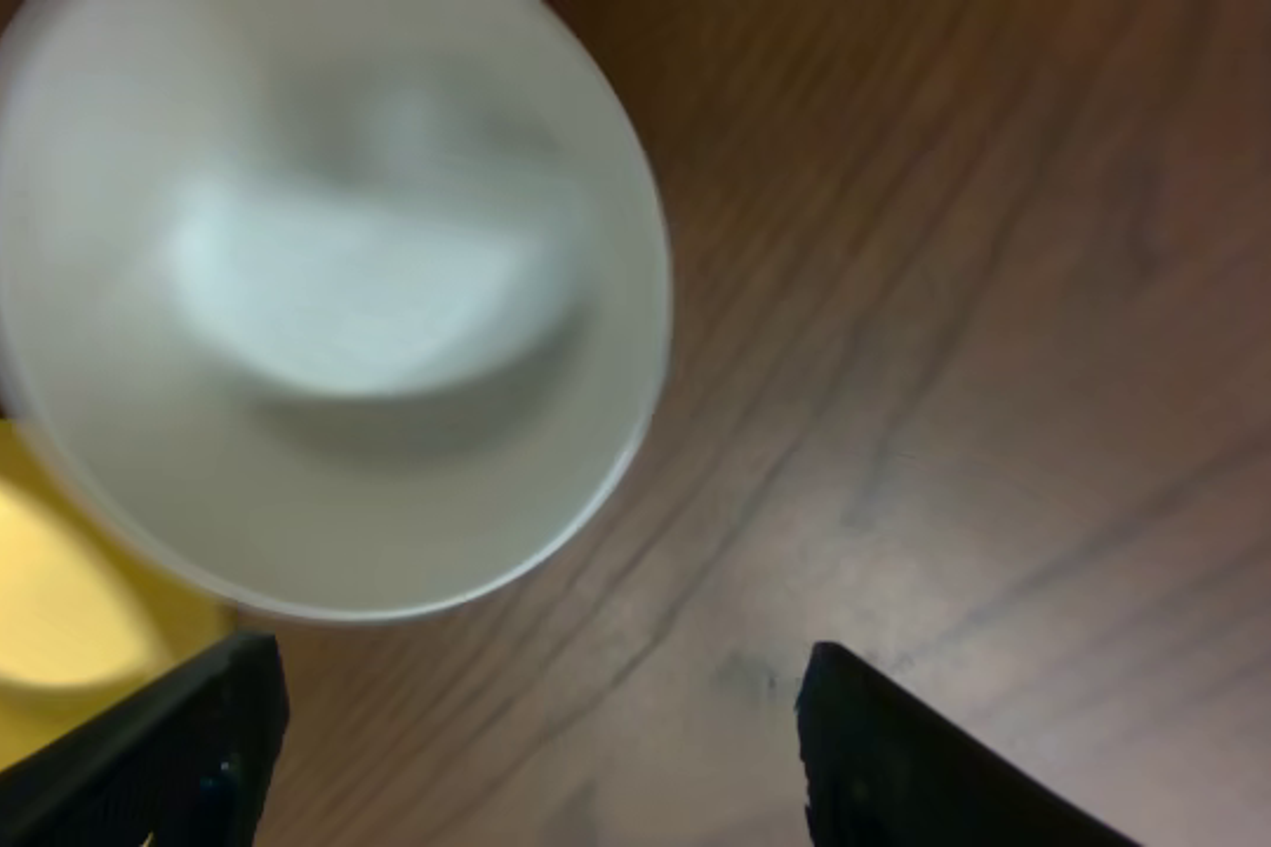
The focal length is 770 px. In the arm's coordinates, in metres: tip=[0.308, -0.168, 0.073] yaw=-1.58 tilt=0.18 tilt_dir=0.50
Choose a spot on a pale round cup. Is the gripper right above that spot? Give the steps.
Pale round cup: at (333, 507)
Going straight down, the gripper lands at: (566, 470)
Offset right in the image ≈ -0.053 m
Offset up in the image ≈ -0.007 m
Image right, in the arm's axes = (cos(yaw), sin(yaw)) = (cos(-1.58), sin(-1.58)) = (-0.009, -1.000)
Image up, in the arm's axes = (-sin(yaw), cos(yaw)) = (1.000, -0.009)
Move = offset right × image right + offset up × image up = -0.053 × (-0.009, -1.000) + (-0.007) × (1.000, -0.009) = (-0.007, 0.053) m
New position = tip + move = (0.308, -0.168) + (-0.007, 0.053) = (0.301, -0.115) m
Length of the move = √((-0.007)² + 0.053²) = 0.053 m
Lined up (within 0.02 m)? 0.053 ≥ 0.02, so no
